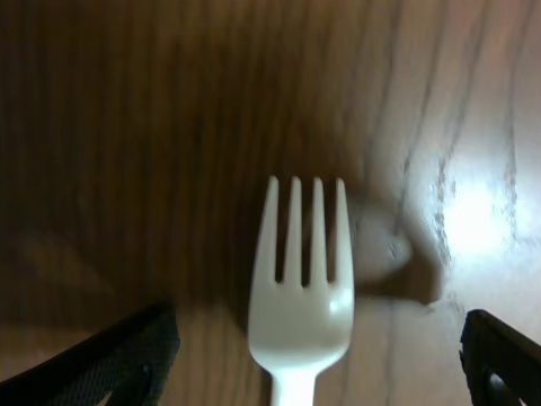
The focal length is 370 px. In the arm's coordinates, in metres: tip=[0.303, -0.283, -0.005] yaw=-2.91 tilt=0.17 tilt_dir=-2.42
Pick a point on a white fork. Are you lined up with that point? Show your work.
White fork: pixel (301, 316)
Where the gripper would land: (315, 335)
Offset right in the picture: about -0.004 m
Offset up in the picture: about 0.010 m
Picture right, in the arm's axes = (cos(yaw), sin(yaw)) = (cos(-2.91), sin(-2.91)) = (-0.973, -0.230)
Picture up, in the arm's axes = (-sin(yaw), cos(yaw)) = (0.230, -0.973)
Move = offset right * picture right + offset up * picture up = -0.004 * (-0.973, -0.230) + 0.010 * (0.230, -0.973) = (0.006, -0.009) m
New position = tip + move = (0.303, -0.283) + (0.006, -0.009) = (0.309, -0.292) m
Length of the move = sqrt(0.006^2 + (-0.009)^2) = 0.011 m
Lined up (within 0.02 m)? 0.011 < 0.02, so yes
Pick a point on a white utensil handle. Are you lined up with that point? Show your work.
White utensil handle: pixel (293, 385)
Where the gripper would land: (315, 335)
Offset right in the picture: about -0.006 m
Offset up in the picture: about -0.016 m
Picture right, in the arm's axes = (cos(yaw), sin(yaw)) = (cos(-2.91), sin(-2.91)) = (-0.973, -0.230)
Picture up, in the arm's axes = (-sin(yaw), cos(yaw)) = (0.230, -0.973)
Move = offset right * picture right + offset up * picture up = -0.006 * (-0.973, -0.230) + (-0.016) * (0.230, -0.973) = (0.002, 0.017) m
New position = tip + move = (0.303, -0.283) + (0.002, 0.017) = (0.305, -0.266) m
Length of the move = sqrt(0.002^2 + 0.017^2) = 0.017 m
Lined up (within 0.02 m)? 0.017 < 0.02, so yes
